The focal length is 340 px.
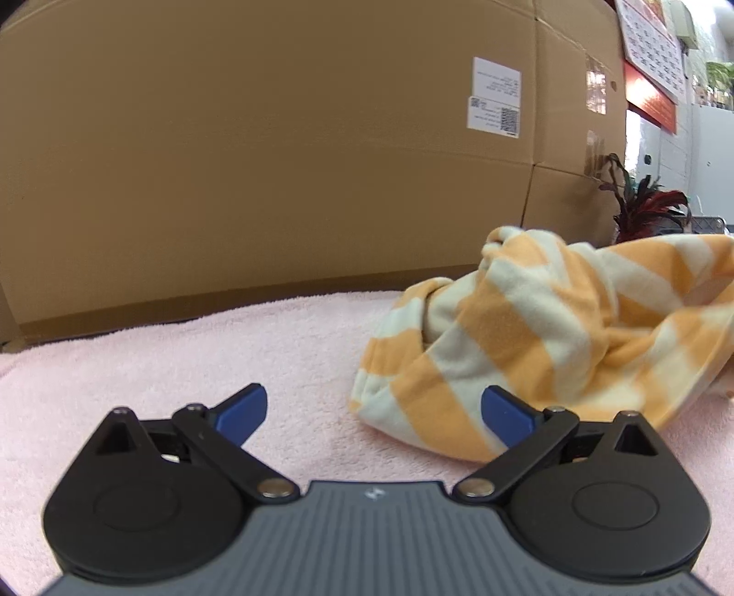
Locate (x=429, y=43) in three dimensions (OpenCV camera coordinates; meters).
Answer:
(0.052, -0.267, 0.272)

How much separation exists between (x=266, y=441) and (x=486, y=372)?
0.121 m

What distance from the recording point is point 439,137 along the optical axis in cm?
32.6

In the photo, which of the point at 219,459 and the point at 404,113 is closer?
the point at 219,459

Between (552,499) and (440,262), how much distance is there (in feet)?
1.191

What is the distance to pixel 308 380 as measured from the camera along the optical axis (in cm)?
22.0

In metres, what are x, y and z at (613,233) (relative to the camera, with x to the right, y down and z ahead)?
(0.463, -0.144, 0.553)

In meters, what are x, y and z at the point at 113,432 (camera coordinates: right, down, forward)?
(-0.075, 0.036, 0.071)

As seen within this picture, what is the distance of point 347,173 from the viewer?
311 mm

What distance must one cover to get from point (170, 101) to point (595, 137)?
0.574 metres

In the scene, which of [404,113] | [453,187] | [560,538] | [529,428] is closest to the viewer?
[560,538]

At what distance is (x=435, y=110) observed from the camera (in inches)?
12.20

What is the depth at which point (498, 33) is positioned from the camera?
11.35 inches

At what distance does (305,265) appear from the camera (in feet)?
1.117

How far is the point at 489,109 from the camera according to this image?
0.329 metres

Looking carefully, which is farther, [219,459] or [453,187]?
[453,187]

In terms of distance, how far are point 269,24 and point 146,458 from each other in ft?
1.064

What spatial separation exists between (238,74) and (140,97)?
90mm

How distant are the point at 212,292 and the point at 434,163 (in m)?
0.263

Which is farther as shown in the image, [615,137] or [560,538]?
[615,137]

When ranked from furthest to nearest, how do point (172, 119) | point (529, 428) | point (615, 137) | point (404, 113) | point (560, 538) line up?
point (615, 137) > point (404, 113) > point (172, 119) > point (529, 428) > point (560, 538)

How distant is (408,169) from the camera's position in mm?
331

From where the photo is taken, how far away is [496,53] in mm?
299
